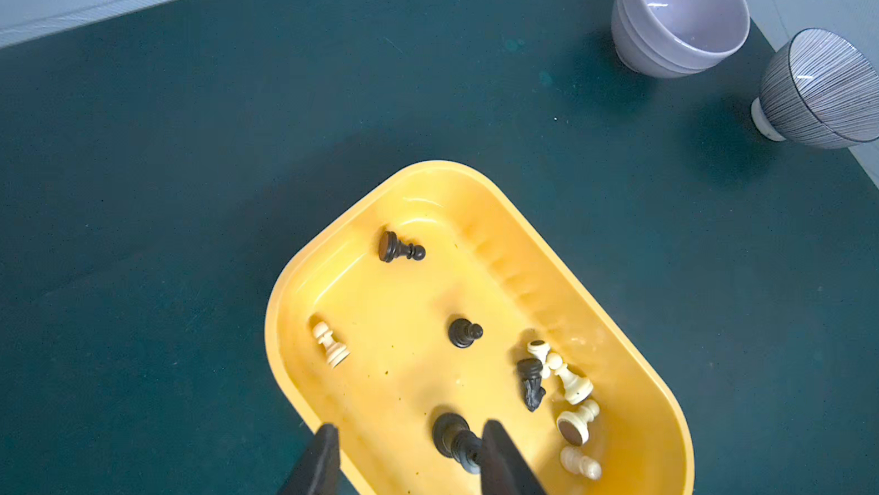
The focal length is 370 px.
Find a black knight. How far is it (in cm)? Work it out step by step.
Location: (530, 383)
Edges: (528, 358), (536, 408)
Size in the image = √((536 - 528)² + (408 - 358)²) = 51 px
Physical size ≈ 3.3 cm
Distance from the camera = focal length · physical size / size in the image = 370 · 3.3 / 51 = 23.9 cm
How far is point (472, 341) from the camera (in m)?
0.26
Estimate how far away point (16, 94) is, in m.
0.25
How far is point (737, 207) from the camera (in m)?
0.36
